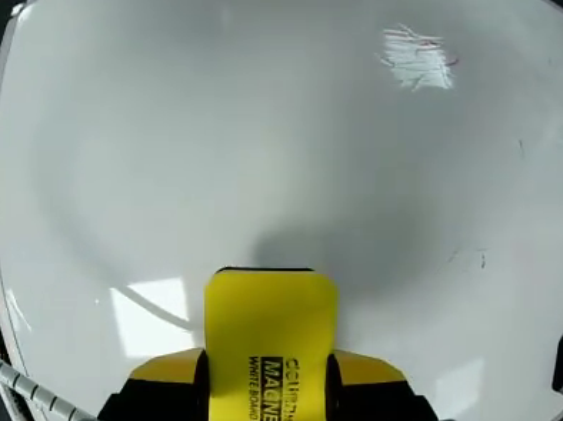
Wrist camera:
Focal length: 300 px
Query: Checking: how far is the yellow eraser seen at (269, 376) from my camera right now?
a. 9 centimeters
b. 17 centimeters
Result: a.
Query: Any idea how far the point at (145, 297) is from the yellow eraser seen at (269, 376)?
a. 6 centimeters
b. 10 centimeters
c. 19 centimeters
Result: b.
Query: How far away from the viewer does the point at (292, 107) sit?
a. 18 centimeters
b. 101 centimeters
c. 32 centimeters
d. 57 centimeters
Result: a.
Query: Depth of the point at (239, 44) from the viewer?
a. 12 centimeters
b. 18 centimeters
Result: b.
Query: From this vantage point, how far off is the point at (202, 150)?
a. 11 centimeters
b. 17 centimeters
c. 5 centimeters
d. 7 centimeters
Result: b.
